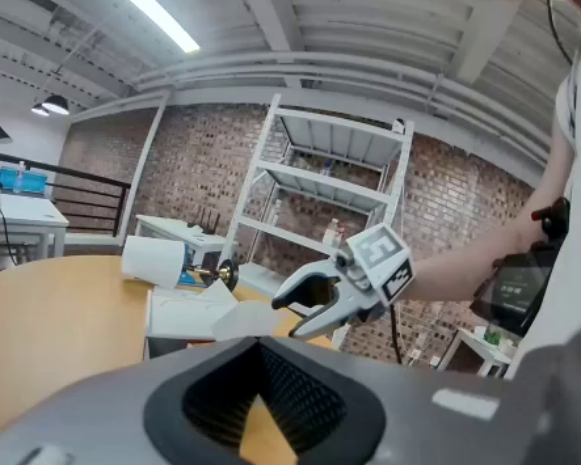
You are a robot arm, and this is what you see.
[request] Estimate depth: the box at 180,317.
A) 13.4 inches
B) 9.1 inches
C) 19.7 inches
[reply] A
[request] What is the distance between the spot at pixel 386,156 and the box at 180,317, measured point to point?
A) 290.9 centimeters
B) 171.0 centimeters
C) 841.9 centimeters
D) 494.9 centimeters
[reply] B
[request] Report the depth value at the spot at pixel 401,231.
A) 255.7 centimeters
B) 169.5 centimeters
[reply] B
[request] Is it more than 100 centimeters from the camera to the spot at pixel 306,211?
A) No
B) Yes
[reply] B
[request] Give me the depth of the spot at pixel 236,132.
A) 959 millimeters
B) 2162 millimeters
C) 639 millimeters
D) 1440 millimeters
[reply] B
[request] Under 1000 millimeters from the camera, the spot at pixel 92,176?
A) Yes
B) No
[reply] B
